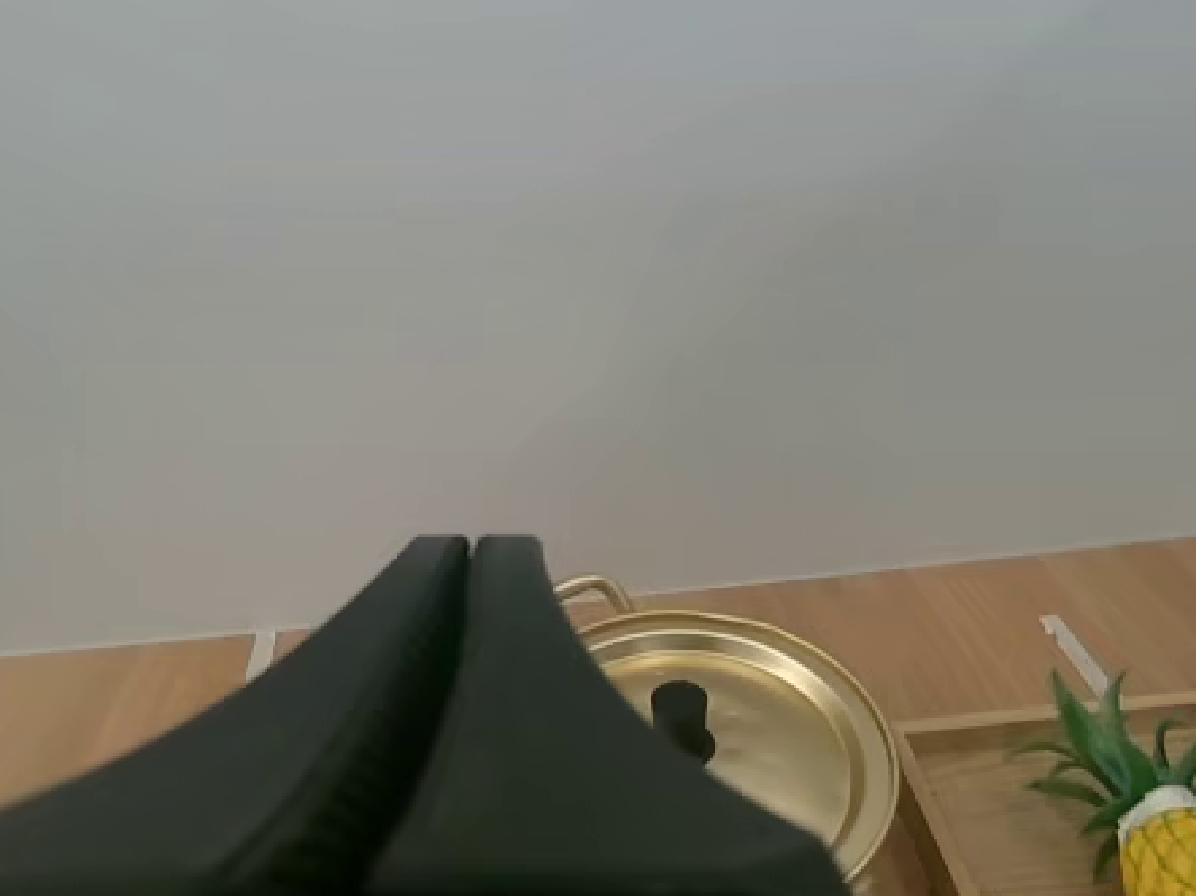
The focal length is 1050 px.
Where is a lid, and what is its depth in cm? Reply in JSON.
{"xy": [795, 732], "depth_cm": 42.7}
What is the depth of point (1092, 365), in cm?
59.9
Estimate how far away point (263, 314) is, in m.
0.544
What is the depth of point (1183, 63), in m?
0.535
